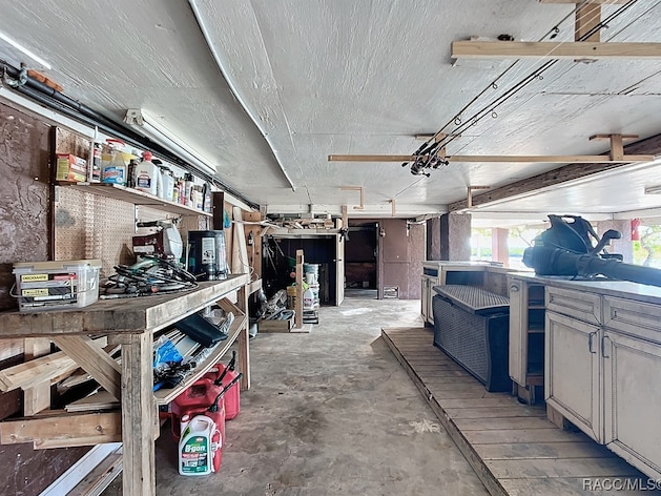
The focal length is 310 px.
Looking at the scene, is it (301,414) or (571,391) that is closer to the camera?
(571,391)

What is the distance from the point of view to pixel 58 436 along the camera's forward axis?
1.26 metres

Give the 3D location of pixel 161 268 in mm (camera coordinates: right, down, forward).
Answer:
(-925, 112, 1716)

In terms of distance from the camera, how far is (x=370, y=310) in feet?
21.8

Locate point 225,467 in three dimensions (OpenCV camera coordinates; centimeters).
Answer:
(-63, 132, 189)

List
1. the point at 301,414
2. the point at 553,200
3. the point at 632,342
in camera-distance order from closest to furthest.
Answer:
the point at 632,342 → the point at 301,414 → the point at 553,200

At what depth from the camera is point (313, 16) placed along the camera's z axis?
3.80 feet

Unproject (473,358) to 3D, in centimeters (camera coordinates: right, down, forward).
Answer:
(130, 101, 283)

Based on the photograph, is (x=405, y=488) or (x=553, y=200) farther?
(x=553, y=200)

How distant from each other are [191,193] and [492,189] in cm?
412

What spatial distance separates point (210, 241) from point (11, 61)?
1.27 m

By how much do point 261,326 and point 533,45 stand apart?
15.4ft

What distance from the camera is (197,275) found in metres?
2.13

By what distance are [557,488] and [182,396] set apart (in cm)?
211

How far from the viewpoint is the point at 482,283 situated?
3.92m

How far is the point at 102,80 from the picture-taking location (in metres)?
1.56

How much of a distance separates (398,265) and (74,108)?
24.1ft

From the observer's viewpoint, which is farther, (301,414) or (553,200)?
(553,200)

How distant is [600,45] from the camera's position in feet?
3.75

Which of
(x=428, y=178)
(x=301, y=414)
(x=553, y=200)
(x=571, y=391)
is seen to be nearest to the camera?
(x=571, y=391)

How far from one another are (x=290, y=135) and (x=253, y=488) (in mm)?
2262

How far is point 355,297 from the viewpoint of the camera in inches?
324

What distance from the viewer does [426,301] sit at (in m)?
4.83
